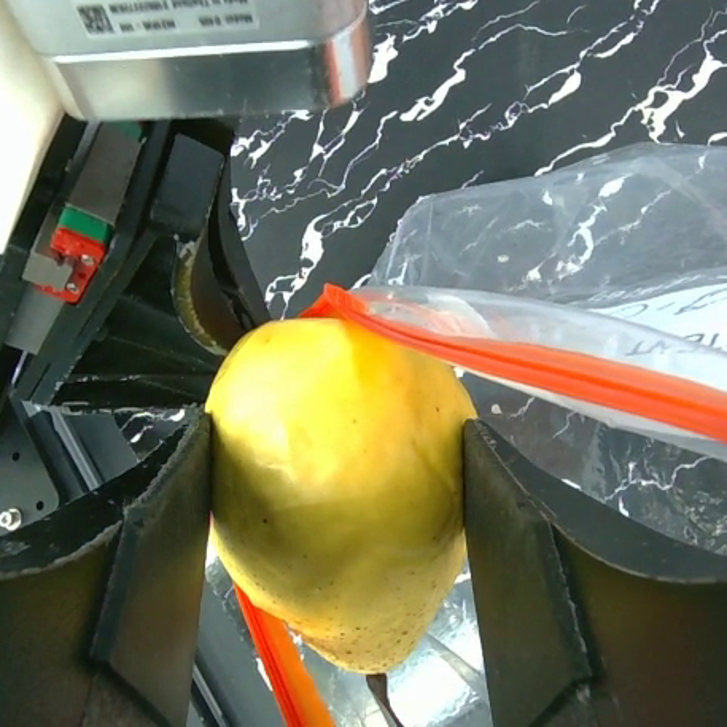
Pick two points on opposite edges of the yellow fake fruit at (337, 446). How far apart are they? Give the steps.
Real size ≈ 7.7 cm
Edges: (322, 655), (347, 323)
Size in the image = √((347 - 322)² + (655 - 323)²) = 333 px
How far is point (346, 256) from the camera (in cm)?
40.0
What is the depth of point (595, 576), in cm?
6.5
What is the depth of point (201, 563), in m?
0.12
